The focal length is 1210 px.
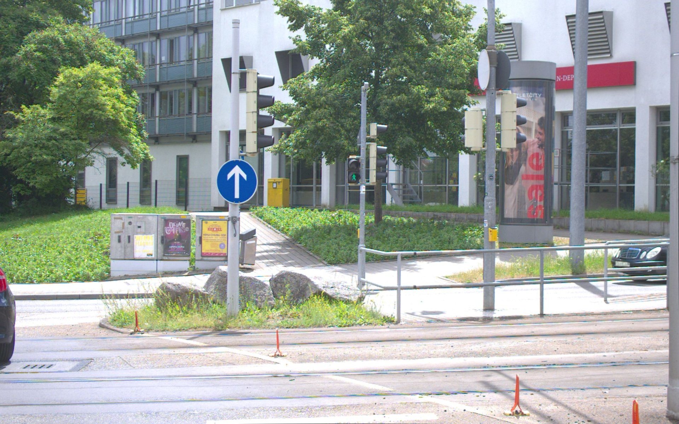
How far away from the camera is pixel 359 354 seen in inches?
510

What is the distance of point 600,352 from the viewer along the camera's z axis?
12.6m

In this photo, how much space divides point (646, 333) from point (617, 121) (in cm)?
3466

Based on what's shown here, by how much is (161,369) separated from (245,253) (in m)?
20.3

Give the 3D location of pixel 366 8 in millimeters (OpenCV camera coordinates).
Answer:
(812, -5522, 33794)

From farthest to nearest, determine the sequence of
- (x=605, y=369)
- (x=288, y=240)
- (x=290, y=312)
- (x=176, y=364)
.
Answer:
1. (x=288, y=240)
2. (x=290, y=312)
3. (x=176, y=364)
4. (x=605, y=369)

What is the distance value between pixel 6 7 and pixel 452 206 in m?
22.5

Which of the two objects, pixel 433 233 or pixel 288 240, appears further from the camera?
pixel 288 240

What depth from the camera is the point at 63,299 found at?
2526 centimetres

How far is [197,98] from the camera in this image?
68362 millimetres

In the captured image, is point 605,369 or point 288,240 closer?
point 605,369

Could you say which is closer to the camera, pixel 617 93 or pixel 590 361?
pixel 590 361

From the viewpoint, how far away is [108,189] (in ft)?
250

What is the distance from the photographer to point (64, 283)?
29.1m

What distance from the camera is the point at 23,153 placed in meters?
48.6

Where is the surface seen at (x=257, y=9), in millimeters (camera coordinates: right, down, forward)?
(-3498, -8699, 53347)

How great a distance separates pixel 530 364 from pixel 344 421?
3.41m

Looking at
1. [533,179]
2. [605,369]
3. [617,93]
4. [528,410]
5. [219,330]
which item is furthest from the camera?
[617,93]

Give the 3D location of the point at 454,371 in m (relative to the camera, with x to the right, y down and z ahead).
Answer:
(1.11, 1.54, 11.48)

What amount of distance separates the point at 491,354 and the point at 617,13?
2841 centimetres

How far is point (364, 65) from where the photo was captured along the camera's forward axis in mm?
32801

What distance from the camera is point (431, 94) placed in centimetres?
3221

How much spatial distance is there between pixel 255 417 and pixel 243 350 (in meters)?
4.37
